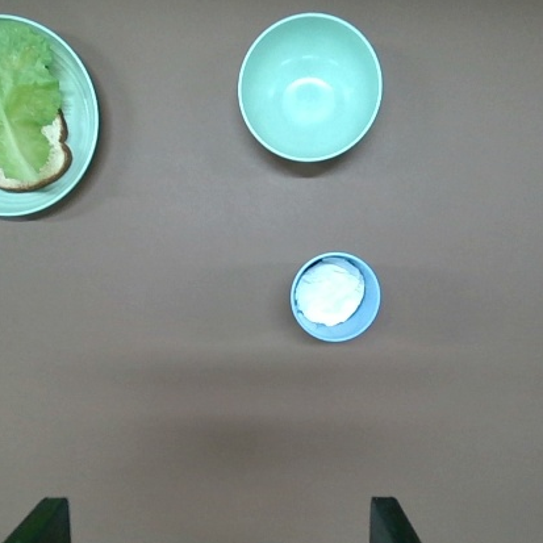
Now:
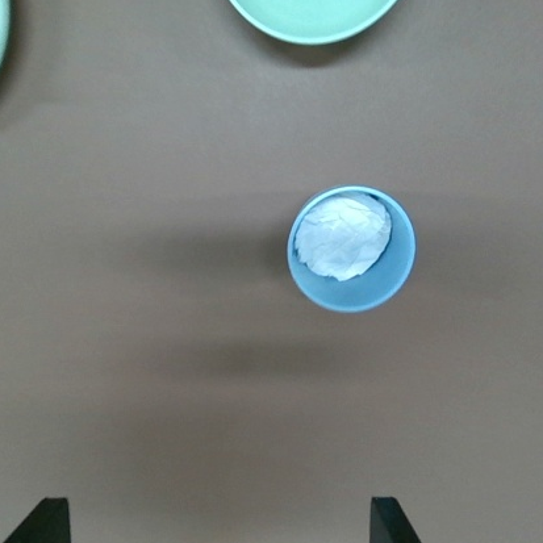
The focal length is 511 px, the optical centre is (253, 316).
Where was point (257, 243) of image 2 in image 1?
[265, 301]
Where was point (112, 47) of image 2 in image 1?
[165, 161]
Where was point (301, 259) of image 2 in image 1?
[300, 308]
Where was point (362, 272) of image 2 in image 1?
[344, 320]
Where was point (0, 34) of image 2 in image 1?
[87, 151]
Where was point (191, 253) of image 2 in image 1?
[215, 308]
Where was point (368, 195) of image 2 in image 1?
[347, 260]
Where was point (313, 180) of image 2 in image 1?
[308, 255]
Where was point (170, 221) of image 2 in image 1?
[200, 283]
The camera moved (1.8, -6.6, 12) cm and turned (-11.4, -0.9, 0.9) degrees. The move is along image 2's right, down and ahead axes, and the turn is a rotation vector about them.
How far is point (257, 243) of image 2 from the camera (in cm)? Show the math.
Same point in image 1: (265, 301)
Lens distortion: small
Corrected for the turn = (265, 301) rotated by (11.4, 0.9, -0.9) degrees = (272, 197)
Disparity in y = 197 - 243 = -46 px
Pixels from centre = 197 - 316 = -119 px
Depth = (focal length · move down - pixels from centre · move ahead) / disparity = (511 · (-6.6) - (-119) · 12) / (-46) = (-3372.6 - (-1428)) / (-46) = -1944.6 / (-46) = 42.3 cm
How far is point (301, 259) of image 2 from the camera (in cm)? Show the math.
Same point in image 1: (300, 308)
Lens distortion: small
Corrected for the turn = (300, 308) rotated by (11.4, 0.9, -0.9) degrees = (308, 204)
Disparity in y = 204 - 259 = -55 px
Pixels from centre = 204 - 316 = -112 px
Depth = (focal length · move down - pixels from centre · move ahead) / disparity = (511 · (-6.6) - (-112) · 12) / (-55) = (-3372.6 - (-1344)) / (-55) = -2028.6 / (-55) = 36.9 cm
